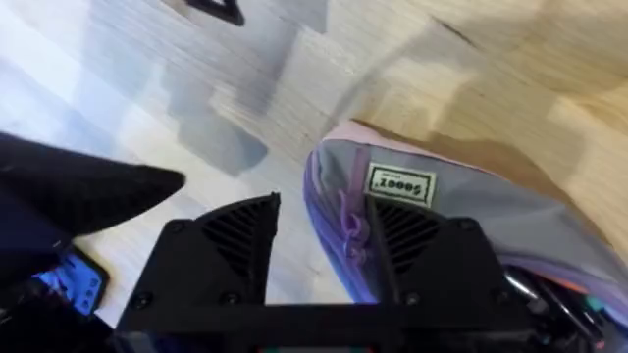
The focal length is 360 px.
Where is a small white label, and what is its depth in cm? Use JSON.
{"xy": [401, 184], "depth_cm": 22.3}
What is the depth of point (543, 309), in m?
0.228
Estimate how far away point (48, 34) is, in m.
0.328
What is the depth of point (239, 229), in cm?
14.8
